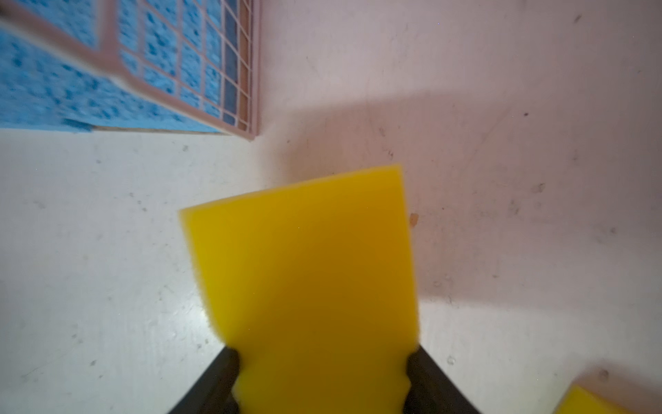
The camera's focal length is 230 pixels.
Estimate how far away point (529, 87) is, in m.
0.11
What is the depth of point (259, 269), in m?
0.07
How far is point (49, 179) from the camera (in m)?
0.14
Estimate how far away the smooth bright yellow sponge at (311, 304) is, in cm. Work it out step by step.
Actual size ≈ 6.4 cm
Edge pixels: (213, 324), (414, 285)
Size in pixels = √((414 − 213)² + (324 − 285)²) = 205 px
Distance from the camera = focal length × actual size ÷ size in pixels = 230 × 6.4 ÷ 205 = 7.2 cm
